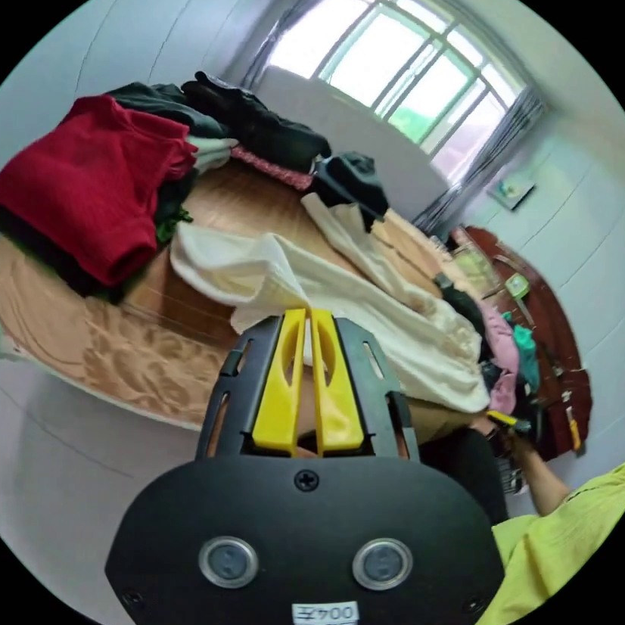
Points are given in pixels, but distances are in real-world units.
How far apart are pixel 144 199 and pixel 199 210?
20.5 cm

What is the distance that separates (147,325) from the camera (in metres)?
0.209

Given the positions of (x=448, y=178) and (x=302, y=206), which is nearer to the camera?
(x=302, y=206)

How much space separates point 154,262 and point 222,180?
37.6 centimetres

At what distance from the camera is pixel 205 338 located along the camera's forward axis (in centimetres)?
24.1

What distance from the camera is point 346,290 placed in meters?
0.442

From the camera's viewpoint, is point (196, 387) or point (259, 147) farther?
point (259, 147)

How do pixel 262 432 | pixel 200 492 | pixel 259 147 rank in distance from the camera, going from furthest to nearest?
1. pixel 259 147
2. pixel 262 432
3. pixel 200 492

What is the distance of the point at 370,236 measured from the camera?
0.804 meters

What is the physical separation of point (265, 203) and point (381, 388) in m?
0.567

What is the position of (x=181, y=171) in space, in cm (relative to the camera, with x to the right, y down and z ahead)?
(-19.7, -21.4, 24.4)

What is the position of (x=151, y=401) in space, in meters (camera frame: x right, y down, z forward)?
(-0.229, 0.127, 0.236)

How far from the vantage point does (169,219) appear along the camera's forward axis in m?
0.272

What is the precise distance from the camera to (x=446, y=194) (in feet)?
6.334

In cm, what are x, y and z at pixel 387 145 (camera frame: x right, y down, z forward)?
(73.4, -162.5, 163.8)

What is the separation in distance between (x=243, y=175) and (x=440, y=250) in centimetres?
178.2

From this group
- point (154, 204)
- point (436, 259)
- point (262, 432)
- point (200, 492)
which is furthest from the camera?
point (436, 259)

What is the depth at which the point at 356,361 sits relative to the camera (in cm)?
8.9

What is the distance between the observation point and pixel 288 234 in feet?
1.565

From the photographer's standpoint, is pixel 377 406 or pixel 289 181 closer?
pixel 377 406

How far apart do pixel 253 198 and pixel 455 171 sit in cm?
262.8

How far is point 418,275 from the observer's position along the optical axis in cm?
88.0

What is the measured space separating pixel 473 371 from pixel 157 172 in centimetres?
90.6
